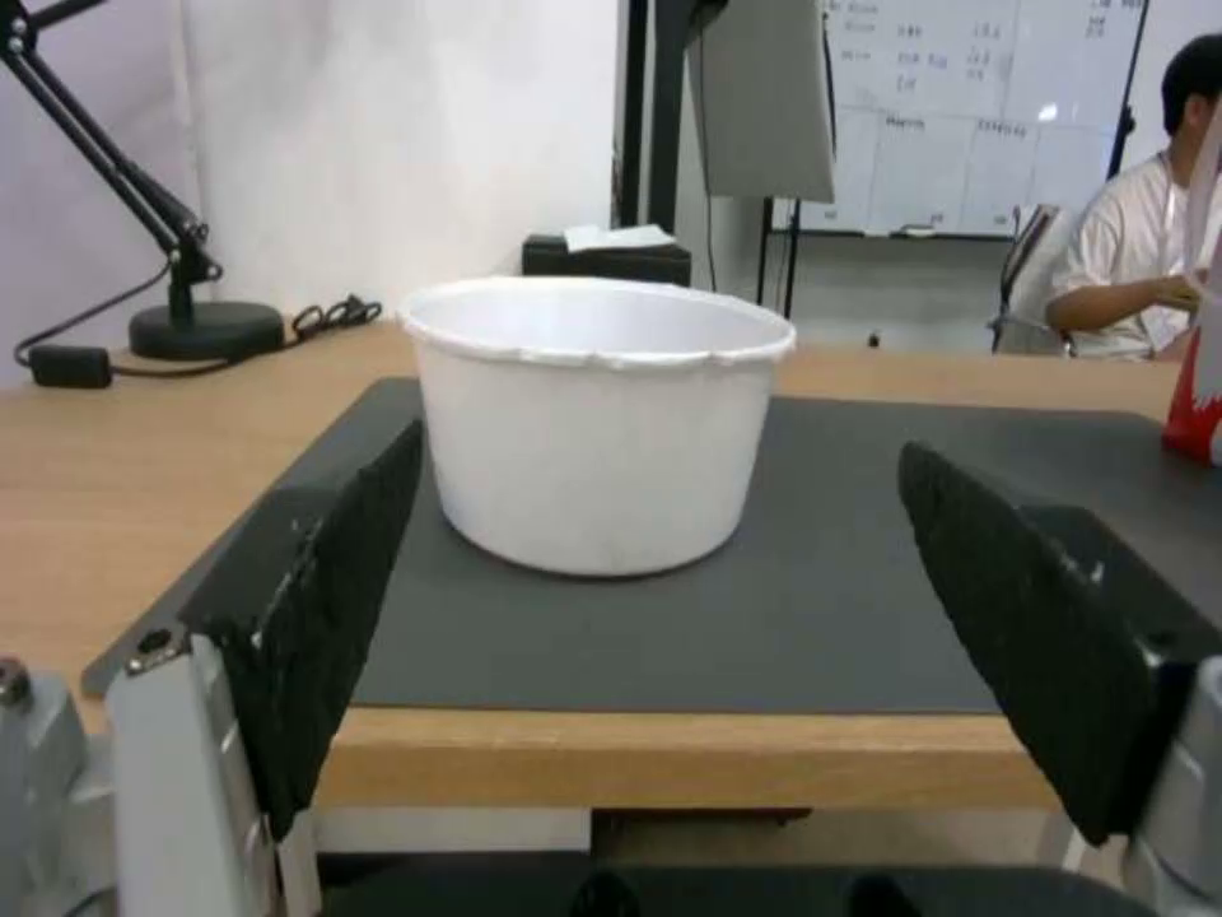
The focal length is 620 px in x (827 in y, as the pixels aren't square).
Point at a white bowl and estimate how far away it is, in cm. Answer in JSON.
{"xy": [595, 420], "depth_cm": 28.9}
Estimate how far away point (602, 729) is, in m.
0.256
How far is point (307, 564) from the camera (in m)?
0.088
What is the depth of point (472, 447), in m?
0.308
